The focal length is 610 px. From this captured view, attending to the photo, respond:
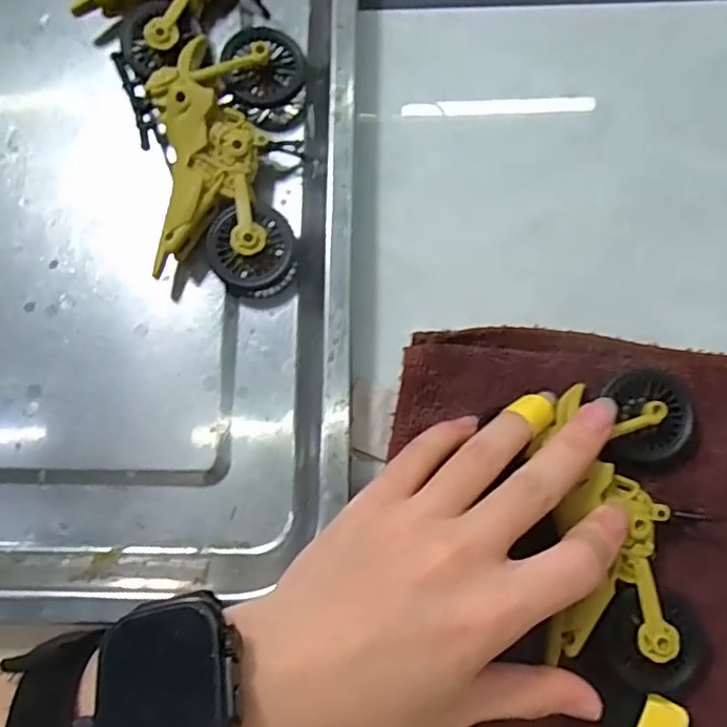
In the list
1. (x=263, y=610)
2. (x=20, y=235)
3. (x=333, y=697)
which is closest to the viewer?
(x=333, y=697)

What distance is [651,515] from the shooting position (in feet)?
0.76

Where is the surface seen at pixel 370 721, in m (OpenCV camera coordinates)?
(0.002, 0.115, 0.198)

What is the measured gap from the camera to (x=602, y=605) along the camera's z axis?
22.6 cm

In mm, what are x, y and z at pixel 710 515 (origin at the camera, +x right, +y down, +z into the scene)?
(140, 61, 247)

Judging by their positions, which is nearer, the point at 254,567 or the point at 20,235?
the point at 254,567

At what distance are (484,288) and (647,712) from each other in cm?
17.8

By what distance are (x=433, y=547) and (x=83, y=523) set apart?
5.95 inches

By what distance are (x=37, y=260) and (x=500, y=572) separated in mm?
235

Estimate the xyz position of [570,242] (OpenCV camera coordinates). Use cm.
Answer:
(9.2, -5.4, 27.3)

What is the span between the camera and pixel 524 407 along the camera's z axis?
238 mm

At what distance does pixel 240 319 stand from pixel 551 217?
5.76 inches

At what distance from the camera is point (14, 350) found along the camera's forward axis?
26.6cm

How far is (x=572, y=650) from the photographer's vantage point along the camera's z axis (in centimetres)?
22.3

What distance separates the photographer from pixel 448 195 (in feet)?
0.92

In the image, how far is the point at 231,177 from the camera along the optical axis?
10.39 inches

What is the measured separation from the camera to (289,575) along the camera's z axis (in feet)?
0.72

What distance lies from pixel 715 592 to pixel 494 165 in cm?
20.2

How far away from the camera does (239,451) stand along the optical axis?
25.9 cm

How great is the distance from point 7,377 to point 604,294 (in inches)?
10.30

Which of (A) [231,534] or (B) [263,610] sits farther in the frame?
(A) [231,534]

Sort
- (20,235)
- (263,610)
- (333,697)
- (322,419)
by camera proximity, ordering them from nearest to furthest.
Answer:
(333,697)
(263,610)
(322,419)
(20,235)

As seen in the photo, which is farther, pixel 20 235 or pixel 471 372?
pixel 20 235
